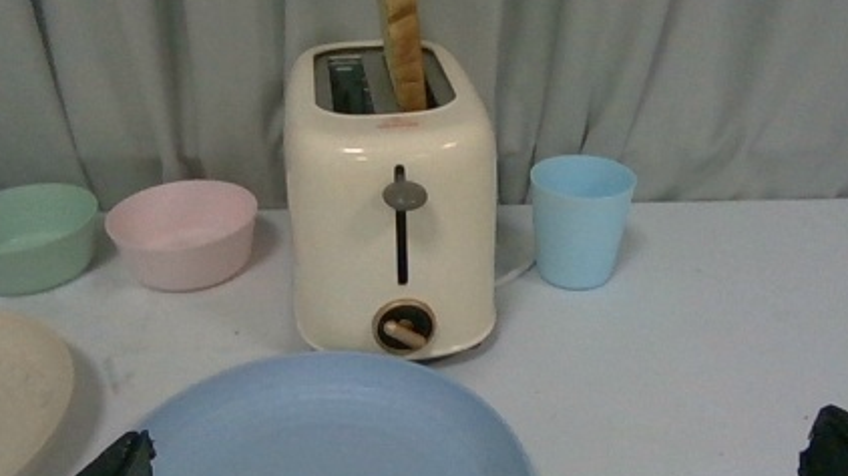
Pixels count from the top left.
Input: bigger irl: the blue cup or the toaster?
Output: The toaster
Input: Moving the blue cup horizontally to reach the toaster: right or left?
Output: Left
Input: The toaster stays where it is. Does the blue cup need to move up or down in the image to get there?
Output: Up
